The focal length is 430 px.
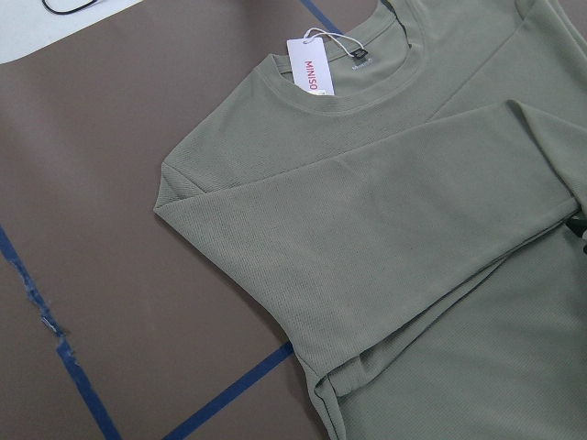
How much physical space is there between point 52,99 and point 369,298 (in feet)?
1.20

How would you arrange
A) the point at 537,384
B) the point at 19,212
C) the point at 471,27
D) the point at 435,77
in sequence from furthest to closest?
the point at 471,27
the point at 435,77
the point at 19,212
the point at 537,384

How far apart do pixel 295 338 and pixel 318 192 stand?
13.7 centimetres

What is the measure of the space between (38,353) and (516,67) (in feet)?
1.82

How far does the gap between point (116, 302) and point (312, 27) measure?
1.176ft

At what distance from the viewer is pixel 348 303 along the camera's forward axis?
370mm

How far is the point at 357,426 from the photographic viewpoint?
0.34 m

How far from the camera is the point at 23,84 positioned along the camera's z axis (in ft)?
1.41

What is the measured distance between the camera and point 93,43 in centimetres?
45.5

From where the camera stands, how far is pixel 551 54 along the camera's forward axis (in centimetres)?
49.4

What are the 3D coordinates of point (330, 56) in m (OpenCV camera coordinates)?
(0.040, -0.183, 0.471)

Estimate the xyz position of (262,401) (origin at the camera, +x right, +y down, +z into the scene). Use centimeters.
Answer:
(-2.5, 14.3, 34.0)

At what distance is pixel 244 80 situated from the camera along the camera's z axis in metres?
0.45

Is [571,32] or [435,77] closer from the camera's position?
[435,77]

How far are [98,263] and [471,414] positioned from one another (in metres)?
0.34

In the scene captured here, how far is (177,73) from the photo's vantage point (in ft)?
1.47

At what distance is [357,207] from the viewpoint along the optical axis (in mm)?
406

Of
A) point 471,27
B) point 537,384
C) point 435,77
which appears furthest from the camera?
point 471,27

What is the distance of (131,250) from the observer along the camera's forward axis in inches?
14.85

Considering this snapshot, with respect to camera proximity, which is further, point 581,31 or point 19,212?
point 581,31

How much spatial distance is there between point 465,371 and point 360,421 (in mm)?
98

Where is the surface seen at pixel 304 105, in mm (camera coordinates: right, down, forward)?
(11, -121, 444)
